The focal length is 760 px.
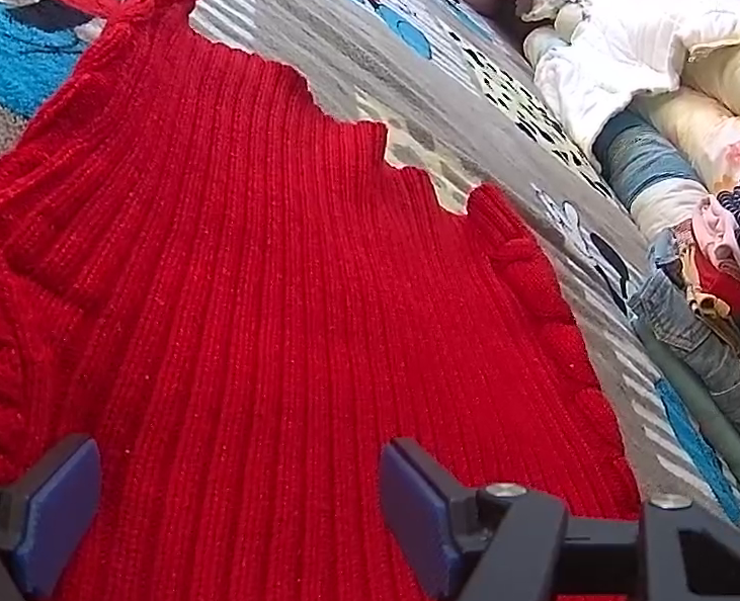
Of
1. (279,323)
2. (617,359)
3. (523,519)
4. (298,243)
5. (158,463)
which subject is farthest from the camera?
(617,359)

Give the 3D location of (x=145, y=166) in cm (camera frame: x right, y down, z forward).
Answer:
(-6.6, -4.0, 21.6)

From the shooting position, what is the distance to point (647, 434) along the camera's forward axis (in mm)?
454

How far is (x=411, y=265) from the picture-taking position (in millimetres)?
322

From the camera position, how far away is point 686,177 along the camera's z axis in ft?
3.16

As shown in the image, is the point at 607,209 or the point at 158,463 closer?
the point at 158,463

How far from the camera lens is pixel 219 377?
18.7 centimetres

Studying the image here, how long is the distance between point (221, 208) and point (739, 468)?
53.3 cm

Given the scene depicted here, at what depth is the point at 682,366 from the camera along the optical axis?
59.9 cm

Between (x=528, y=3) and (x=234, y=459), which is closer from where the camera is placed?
(x=234, y=459)

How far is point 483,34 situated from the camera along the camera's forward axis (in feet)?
4.11

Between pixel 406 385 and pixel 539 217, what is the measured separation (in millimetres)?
378

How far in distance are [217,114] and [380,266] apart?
8.7 centimetres

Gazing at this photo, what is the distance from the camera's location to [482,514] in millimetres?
104

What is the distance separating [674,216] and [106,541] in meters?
0.91

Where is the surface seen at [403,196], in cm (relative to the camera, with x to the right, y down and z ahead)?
(1.7, -5.1, 36.9)

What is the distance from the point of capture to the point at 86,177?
19.1cm

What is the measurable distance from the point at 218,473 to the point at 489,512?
0.274ft

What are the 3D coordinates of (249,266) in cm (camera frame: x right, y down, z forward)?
(-3.6, -1.0, 22.8)

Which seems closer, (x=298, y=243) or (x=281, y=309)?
(x=281, y=309)

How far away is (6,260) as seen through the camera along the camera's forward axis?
0.509ft

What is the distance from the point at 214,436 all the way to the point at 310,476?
0.03 meters

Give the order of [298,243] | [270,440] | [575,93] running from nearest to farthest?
[270,440]
[298,243]
[575,93]
